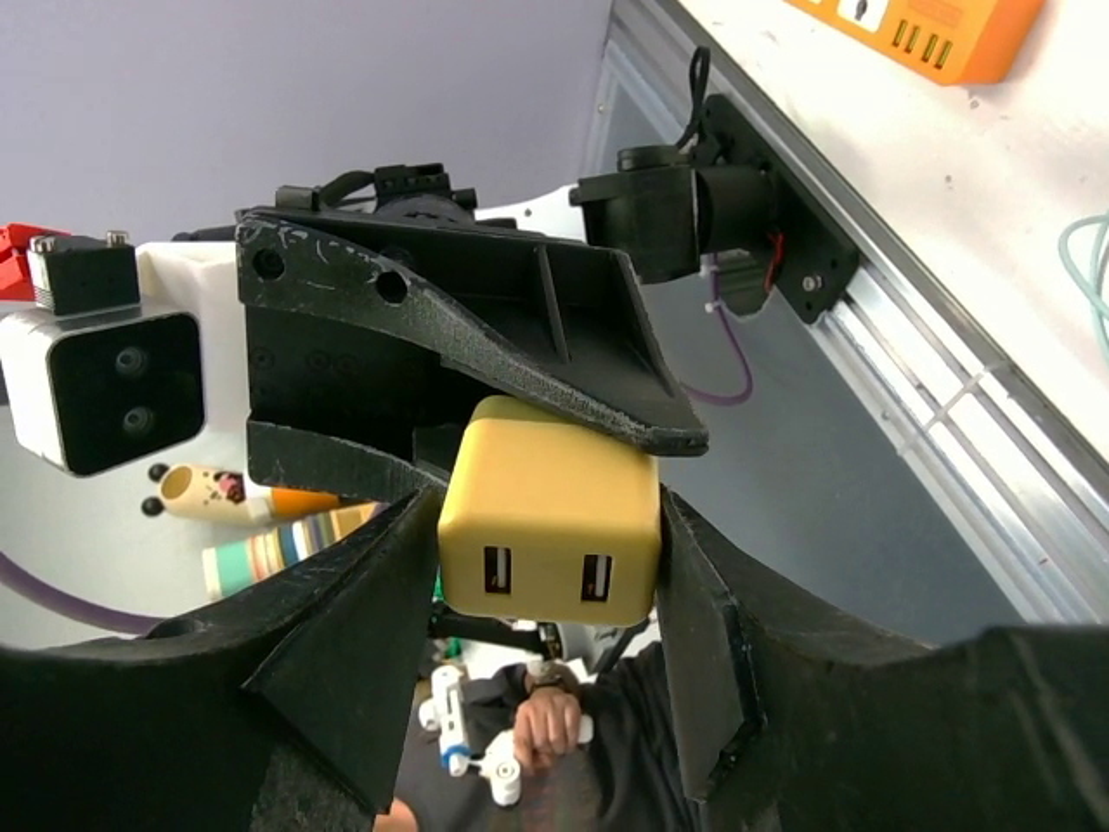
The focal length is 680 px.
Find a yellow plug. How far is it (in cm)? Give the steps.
Location: (548, 520)
Opposite edges: (445, 502), (658, 518)
Apparent span = √((658 - 445)² + (518 - 502)²) = 214 px
True span ≈ 3.9 cm
Depth = focal length · true span / apparent span = 680 · 3.9 / 214 = 12.4 cm
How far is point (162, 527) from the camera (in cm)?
251.1
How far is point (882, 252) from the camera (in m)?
0.424
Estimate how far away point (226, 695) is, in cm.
5.8
